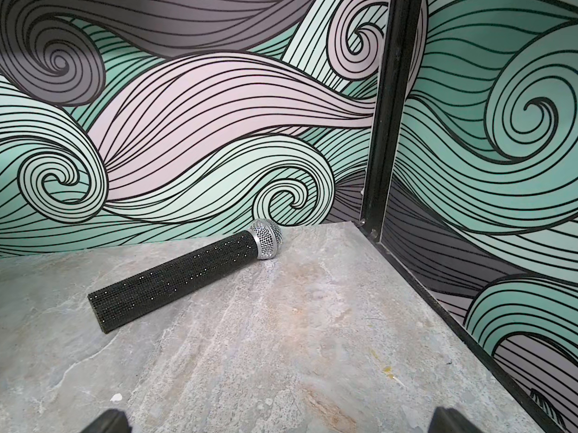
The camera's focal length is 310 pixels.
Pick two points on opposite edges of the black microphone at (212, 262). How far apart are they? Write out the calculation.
Real size ≈ 22.4 cm
Endpoints: (95, 314), (280, 233)
Apparent size = √((280 − 95)² + (314 − 233)²) = 202 px
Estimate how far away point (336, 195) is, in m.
0.538
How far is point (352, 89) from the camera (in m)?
0.468
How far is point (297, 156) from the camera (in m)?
0.495
